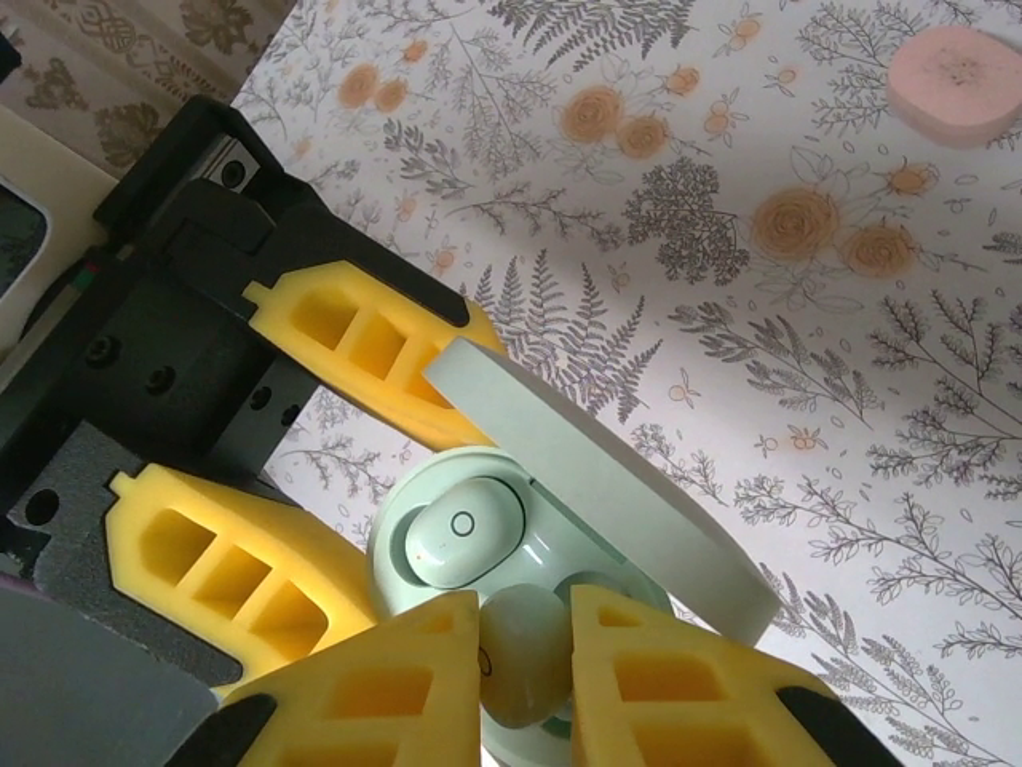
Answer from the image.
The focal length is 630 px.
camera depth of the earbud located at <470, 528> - 103 millimetres
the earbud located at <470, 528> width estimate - 15 millimetres
